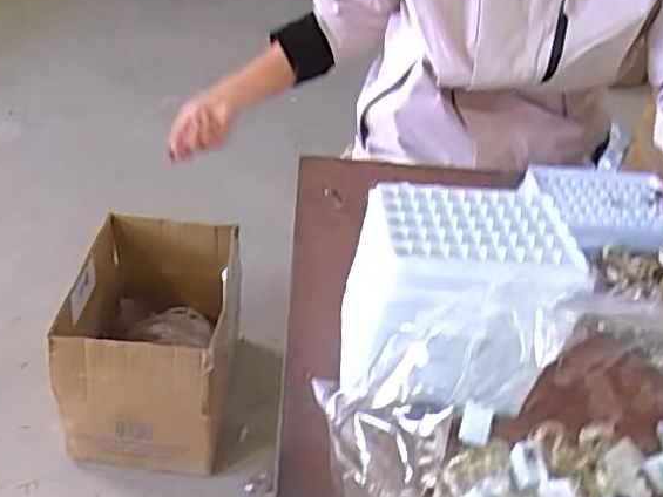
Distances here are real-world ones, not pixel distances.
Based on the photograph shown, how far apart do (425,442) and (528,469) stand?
6.3 cm

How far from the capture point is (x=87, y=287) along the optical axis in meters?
1.222

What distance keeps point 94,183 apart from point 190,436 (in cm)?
86.6

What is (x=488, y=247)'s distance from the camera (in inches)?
17.34

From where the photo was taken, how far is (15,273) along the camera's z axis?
1580 mm

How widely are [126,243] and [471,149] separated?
73.3 centimetres

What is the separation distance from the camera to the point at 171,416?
1.124m

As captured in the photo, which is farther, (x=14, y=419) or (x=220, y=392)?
(x=14, y=419)

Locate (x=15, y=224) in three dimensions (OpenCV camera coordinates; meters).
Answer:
(-0.804, -0.061, 1.673)

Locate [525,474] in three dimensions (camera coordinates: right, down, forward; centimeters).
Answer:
(11.7, 13.9, 43.2)

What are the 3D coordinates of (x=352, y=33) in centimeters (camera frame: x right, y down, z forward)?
(2.7, -31.3, 102.1)

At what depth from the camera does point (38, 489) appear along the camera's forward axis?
45.74 inches

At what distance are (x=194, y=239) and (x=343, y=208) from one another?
0.711m

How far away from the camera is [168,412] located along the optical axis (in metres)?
1.123

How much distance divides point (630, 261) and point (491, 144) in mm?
385

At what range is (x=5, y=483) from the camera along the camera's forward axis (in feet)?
3.800

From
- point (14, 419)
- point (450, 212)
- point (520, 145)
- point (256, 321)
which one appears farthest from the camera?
point (256, 321)

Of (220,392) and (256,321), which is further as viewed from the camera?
(256,321)

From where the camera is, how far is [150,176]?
1.782m

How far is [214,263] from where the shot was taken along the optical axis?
4.465 ft

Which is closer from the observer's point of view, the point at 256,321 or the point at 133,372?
the point at 133,372

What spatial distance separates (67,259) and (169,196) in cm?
32.9

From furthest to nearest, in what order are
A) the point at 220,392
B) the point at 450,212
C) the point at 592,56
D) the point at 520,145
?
the point at 220,392 → the point at 520,145 → the point at 592,56 → the point at 450,212
